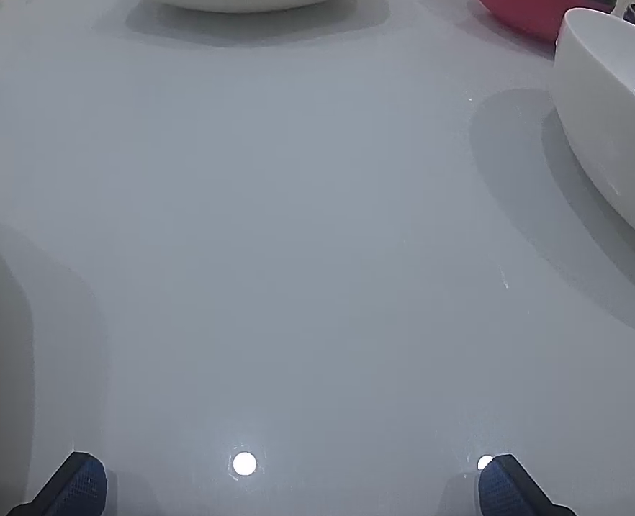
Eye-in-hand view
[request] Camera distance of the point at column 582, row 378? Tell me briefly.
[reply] 0.122 m or so.
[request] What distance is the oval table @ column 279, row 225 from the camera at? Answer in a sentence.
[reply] Its depth is about 0.150 m.
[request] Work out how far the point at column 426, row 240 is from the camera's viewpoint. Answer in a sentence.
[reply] The camera is 0.149 m from the point at column 426, row 240.
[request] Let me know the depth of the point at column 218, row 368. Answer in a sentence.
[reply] That's 0.118 m.
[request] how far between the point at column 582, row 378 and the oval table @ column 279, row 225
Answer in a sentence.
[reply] I'd say 0.114 m.
